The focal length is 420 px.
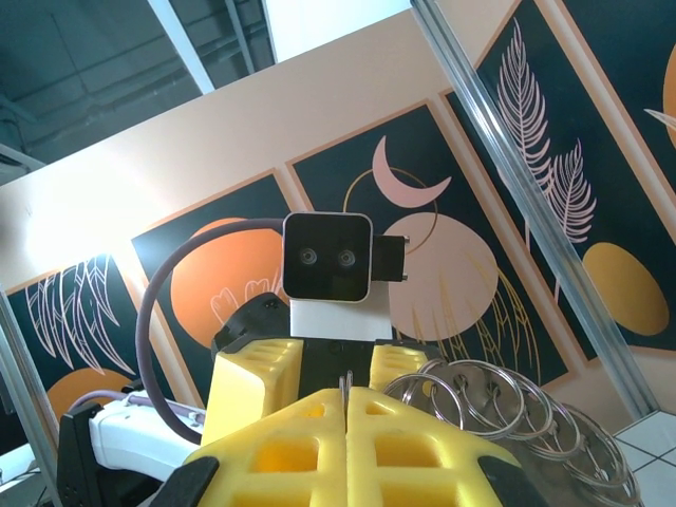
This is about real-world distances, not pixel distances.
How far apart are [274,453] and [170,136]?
86.4cm

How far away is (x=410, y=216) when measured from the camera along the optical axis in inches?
32.90

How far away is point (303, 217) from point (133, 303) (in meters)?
0.71

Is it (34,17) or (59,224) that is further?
(34,17)

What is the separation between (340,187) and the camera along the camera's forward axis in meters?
0.83

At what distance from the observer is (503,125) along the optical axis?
82.6 cm

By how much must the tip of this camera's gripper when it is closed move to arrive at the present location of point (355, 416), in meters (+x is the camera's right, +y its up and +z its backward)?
(0.001, 0.006, 0.017)

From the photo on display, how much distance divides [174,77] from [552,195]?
2.66 metres

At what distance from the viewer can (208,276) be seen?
80.3 cm

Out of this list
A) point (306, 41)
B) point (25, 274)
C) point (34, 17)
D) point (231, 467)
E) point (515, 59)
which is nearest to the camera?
point (231, 467)

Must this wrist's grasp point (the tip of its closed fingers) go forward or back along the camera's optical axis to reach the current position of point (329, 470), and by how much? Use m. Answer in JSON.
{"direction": "back", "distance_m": 0.033}

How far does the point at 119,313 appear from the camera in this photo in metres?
0.79

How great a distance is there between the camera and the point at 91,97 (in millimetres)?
2682

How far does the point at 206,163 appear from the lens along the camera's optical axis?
32.42 inches

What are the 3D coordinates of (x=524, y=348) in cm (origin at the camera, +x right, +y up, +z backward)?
(36.6, -17.7, -81.3)

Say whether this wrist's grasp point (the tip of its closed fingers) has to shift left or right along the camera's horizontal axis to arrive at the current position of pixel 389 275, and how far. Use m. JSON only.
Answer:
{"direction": "right", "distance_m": 0.023}

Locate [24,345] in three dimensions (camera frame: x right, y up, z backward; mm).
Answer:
(-591, -166, -780)

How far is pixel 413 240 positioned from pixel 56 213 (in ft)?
2.29

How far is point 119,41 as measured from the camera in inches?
102.33

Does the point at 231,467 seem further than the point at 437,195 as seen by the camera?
No

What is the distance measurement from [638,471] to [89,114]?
10.462ft

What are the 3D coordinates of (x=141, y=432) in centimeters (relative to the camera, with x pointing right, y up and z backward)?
(-16.8, -14.9, -35.2)

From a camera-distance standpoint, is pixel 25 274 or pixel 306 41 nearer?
pixel 25 274

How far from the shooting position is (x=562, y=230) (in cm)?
80.6

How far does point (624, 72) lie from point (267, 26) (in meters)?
2.41

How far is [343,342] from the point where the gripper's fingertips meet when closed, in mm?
100

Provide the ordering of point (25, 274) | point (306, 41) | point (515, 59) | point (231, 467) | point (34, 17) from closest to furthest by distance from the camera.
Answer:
point (231, 467)
point (515, 59)
point (25, 274)
point (306, 41)
point (34, 17)
